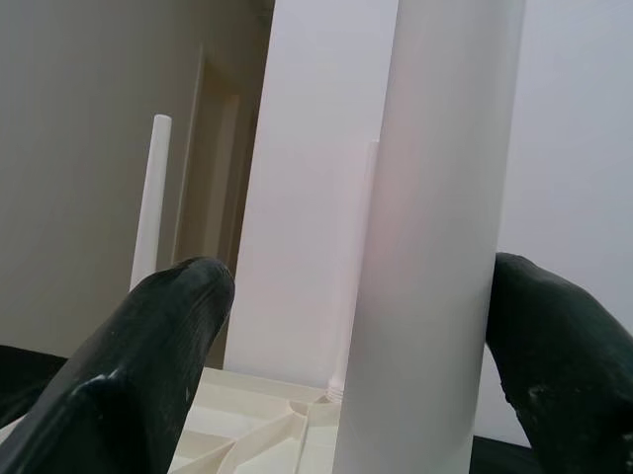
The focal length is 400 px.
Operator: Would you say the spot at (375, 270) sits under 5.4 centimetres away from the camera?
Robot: No
